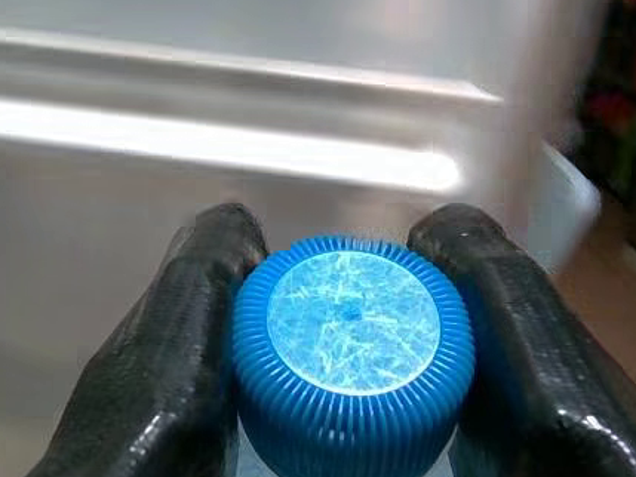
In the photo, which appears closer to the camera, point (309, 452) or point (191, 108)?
point (309, 452)

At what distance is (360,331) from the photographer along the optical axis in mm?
72

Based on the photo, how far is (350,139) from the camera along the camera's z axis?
274 mm

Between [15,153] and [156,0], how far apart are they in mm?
103

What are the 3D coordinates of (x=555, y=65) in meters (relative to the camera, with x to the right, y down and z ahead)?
(0.101, -0.074, 0.254)

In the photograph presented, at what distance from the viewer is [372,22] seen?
0.290 metres

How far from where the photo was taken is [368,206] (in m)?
0.291

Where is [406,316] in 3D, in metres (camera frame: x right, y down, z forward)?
(0.011, 0.009, 0.074)

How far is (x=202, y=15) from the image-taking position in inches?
11.41

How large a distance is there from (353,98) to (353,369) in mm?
216

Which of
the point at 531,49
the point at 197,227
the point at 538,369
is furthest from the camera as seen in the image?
the point at 531,49

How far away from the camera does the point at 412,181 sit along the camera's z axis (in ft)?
0.897

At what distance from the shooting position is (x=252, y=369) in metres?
0.068

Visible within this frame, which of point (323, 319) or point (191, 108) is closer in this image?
point (323, 319)

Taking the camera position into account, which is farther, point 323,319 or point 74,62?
point 74,62

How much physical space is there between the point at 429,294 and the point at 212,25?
253mm

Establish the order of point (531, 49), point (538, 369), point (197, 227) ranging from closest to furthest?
point (538, 369)
point (197, 227)
point (531, 49)

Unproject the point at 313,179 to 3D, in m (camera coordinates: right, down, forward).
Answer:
(-0.002, -0.027, 0.277)

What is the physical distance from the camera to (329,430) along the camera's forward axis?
0.066m

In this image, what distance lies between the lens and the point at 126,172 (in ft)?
0.947

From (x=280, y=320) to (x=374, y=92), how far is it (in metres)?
0.213

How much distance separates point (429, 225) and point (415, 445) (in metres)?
0.036

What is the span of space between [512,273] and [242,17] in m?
0.253
